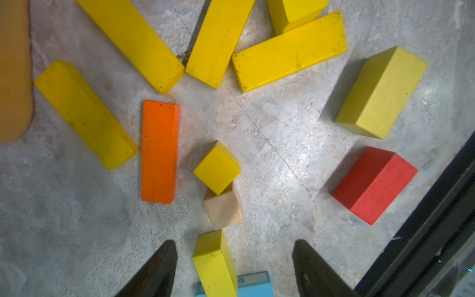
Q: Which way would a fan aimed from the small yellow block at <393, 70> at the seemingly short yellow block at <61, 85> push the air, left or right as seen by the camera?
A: Left.
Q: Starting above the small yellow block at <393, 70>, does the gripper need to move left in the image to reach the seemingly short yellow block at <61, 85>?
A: Yes.
